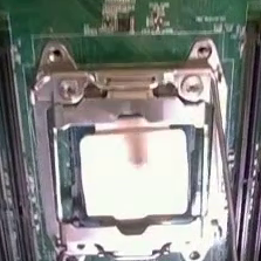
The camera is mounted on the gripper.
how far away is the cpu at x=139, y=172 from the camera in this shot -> 7.3 inches
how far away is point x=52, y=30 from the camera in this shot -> 6.8 inches
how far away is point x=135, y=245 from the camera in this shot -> 7.9 inches
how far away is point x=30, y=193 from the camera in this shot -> 7.7 inches
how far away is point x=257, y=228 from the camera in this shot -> 8.1 inches
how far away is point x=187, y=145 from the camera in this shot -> 7.3 inches
